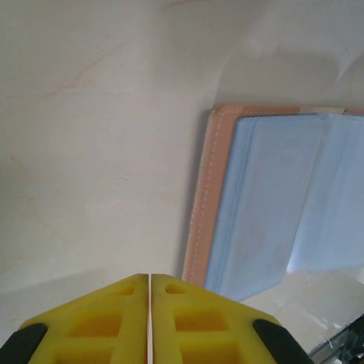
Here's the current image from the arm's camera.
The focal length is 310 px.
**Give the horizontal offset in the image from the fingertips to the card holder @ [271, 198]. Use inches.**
2.3 inches right

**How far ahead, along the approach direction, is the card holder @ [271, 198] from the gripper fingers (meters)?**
0.057 meters

